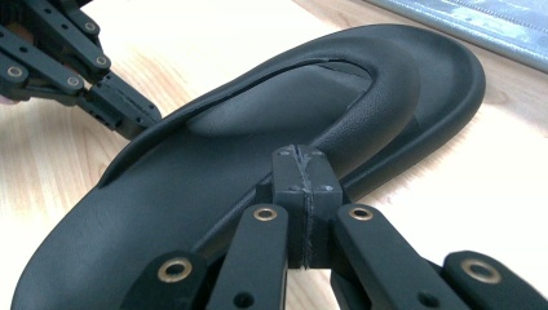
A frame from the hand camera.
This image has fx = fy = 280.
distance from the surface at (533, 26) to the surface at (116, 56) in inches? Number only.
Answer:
13.3
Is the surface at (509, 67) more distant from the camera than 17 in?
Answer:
no
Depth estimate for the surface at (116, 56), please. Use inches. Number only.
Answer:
10.9
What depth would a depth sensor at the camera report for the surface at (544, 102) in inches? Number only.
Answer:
6.2
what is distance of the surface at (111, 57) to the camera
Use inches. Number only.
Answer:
10.9
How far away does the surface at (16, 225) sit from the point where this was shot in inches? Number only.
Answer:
7.7
